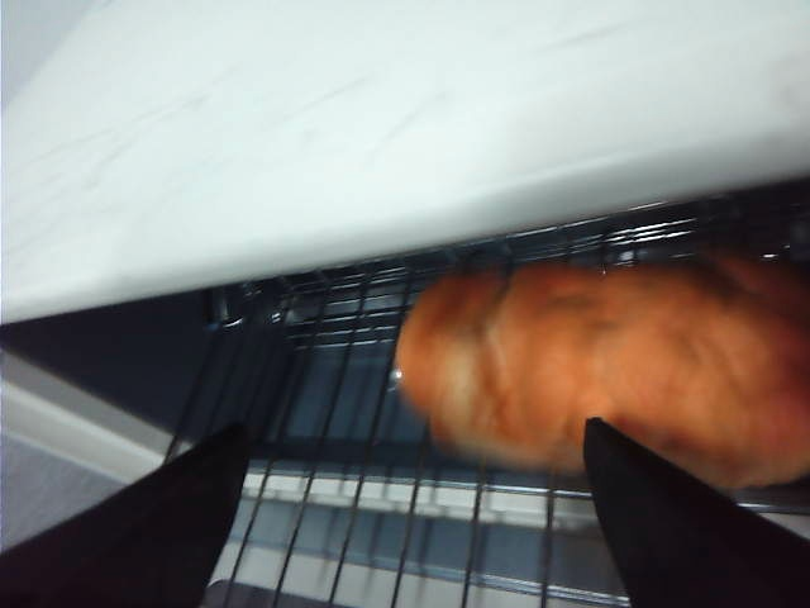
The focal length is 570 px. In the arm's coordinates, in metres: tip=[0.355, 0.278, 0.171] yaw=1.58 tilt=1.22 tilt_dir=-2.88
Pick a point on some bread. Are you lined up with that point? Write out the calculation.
Bread: pixel (595, 361)
Where the gripper would land, going straight down: (419, 439)
Gap right in the image ≈ 0.036 m
Gap up in the image ≈ 0.017 m
Image right, in the arm's axes = (cos(yaw), sin(yaw)) = (cos(1.58), sin(1.58)) = (-0.009, 1.000)
Image up, in the arm's axes = (-sin(yaw), cos(yaw)) = (-1.000, -0.009)
Move = gap right · image right + gap up · image up = 0.036 · (-0.009, 1.000) + 0.017 · (-1.000, -0.009) = (-0.017, 0.036) m
Goal = tip + move = (0.355, 0.278) + (-0.017, 0.036) = (0.338, 0.314) m
Length of the move = √((-0.017)² + 0.036²) = 0.040 m
Lined up (within 0.02 m)? 0.040 ≥ 0.02, so no
